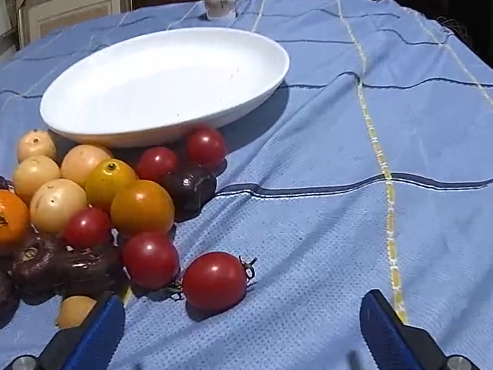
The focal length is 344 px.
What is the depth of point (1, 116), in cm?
35.7
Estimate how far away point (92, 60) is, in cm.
36.9
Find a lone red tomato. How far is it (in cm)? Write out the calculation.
Position in the image: (214, 282)
Opposite edges: (186, 269), (244, 294)
Size in pixels = sqrt((244 - 186)^2 + (294 - 269)^2) = 63 px
True size: about 3.1 cm
Depth = focal length * true size / size in pixels = 344 * 3.1 / 63 = 16.9 cm
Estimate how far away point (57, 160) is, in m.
0.27
